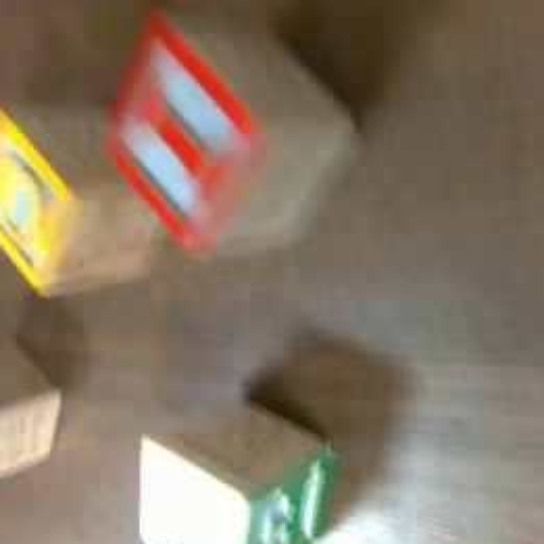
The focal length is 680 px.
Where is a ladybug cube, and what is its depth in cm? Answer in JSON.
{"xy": [232, 136], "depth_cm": 11.3}
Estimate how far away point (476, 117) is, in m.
0.12
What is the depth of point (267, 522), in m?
0.14
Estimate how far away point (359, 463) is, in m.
0.16
